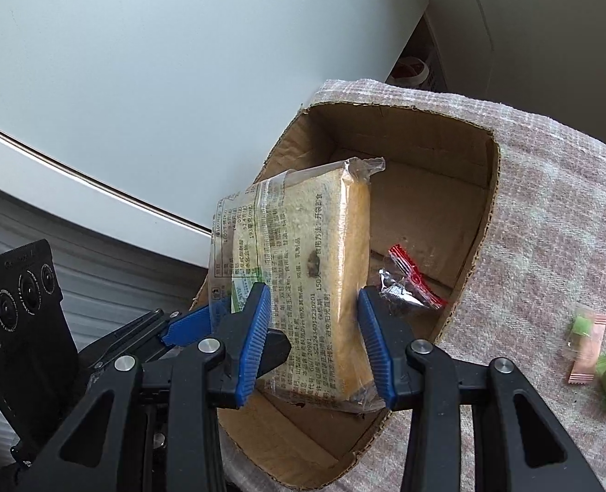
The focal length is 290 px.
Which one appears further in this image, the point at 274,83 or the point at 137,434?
the point at 274,83

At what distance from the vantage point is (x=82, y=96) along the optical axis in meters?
0.16

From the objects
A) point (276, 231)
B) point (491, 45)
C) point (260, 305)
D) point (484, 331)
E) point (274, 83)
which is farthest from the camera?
point (491, 45)

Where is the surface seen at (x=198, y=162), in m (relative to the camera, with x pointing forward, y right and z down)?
(0.268, -0.108, -0.084)

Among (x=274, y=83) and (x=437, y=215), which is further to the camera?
(x=274, y=83)

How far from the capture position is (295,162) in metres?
0.24

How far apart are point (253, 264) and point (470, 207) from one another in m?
0.15

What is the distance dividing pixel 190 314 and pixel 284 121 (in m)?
0.25

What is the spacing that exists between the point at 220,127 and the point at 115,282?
0.30 m

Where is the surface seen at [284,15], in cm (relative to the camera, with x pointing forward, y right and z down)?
(24.3, -2.2, -25.8)

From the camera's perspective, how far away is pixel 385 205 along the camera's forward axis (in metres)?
0.22

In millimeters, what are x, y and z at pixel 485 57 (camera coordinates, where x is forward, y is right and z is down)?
(428, 405, -407)

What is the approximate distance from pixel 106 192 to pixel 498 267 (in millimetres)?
320

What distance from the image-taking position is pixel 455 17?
383 mm

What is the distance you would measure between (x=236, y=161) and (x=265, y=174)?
90 mm

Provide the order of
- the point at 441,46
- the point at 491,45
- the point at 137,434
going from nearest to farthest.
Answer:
1. the point at 137,434
2. the point at 491,45
3. the point at 441,46

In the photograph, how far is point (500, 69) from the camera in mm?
428

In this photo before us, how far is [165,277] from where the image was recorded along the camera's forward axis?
43.8 cm

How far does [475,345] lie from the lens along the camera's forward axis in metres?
0.16

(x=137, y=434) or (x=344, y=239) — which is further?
(x=344, y=239)

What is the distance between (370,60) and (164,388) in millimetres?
465

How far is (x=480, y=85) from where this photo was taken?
0.52 meters

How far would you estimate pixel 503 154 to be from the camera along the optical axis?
173 mm
